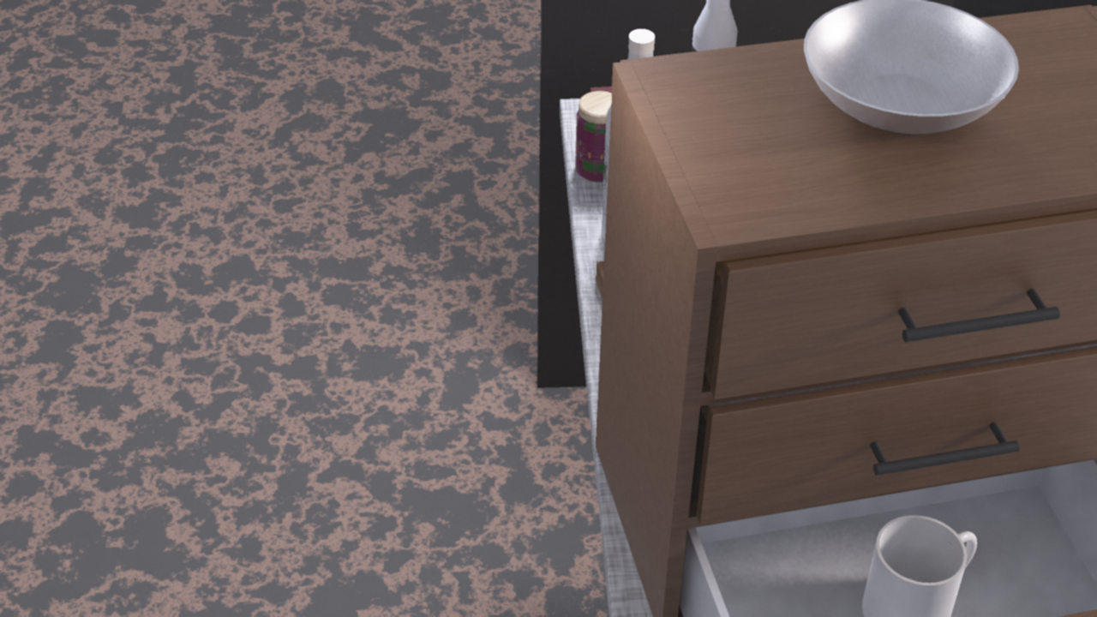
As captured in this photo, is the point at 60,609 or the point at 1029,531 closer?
the point at 1029,531

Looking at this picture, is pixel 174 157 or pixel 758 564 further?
pixel 174 157

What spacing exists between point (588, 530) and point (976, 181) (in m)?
1.688

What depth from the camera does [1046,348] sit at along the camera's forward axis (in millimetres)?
1493

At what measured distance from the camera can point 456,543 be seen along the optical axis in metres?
2.940

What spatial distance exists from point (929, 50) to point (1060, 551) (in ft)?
1.891

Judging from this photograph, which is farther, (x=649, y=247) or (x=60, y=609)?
(x=60, y=609)

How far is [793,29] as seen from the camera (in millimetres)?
2702

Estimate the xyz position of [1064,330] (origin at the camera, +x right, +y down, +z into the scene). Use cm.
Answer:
(46.2, 2.0, 146.3)

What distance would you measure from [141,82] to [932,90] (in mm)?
2881

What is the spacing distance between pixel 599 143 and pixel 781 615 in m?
0.754

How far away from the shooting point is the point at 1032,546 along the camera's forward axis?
1732mm

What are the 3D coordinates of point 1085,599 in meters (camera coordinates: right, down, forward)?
(0.553, 0.299, 1.680)

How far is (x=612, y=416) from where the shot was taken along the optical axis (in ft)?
5.709

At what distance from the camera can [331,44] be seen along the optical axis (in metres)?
4.133

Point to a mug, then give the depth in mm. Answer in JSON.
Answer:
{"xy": [918, 561], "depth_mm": 1672}

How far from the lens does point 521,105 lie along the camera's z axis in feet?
12.950

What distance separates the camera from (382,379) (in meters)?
3.248
